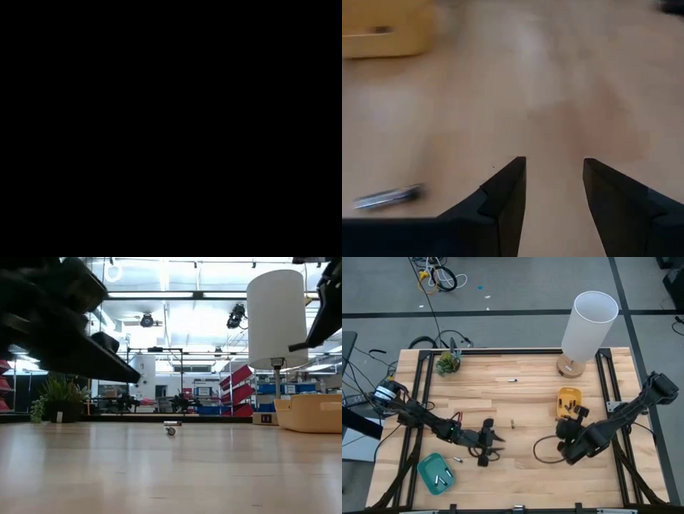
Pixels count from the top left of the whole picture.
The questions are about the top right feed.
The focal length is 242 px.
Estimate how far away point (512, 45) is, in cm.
32.1
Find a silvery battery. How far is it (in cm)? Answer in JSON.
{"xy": [387, 197], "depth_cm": 17.5}
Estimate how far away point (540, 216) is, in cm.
16.1
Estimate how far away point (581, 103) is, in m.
0.23
